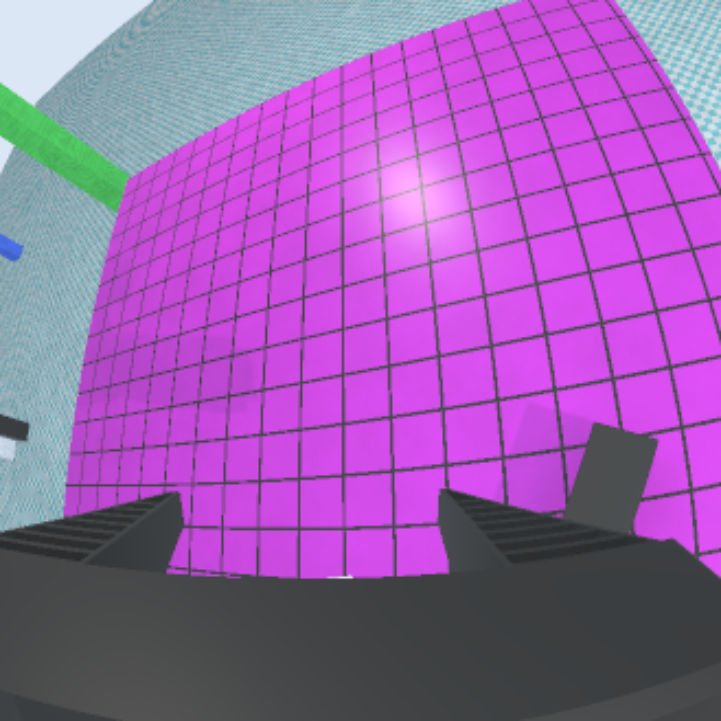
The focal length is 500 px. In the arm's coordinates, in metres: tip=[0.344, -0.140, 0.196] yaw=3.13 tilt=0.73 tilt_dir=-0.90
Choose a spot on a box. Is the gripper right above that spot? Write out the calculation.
Box: at (610, 478)
Spot straight below the gripper: (488, 524)
Error right in the picture ≈ 0.089 m
Error up in the picture ≈ 0.015 m
Picture right, in the arm's axes = (cos(yaw), sin(yaw)) = (cos(3.13), sin(3.13)) = (-1.000, 0.012)
Picture up, in the arm's axes = (-sin(yaw), cos(yaw)) = (-0.012, -1.000)
Move = error right × picture right + error up × picture up = 0.089 × (-1.000, 0.012) + 0.015 × (-0.012, -1.000) = (-0.089, -0.014) m
Goal = tip + move = (0.344, -0.140) + (-0.089, -0.014) = (0.255, -0.154) m
Length of the move = √((-0.089)² + (-0.014)²) = 0.090 m
Lined up (within 0.02 m)? 0.090 ≥ 0.02, so no
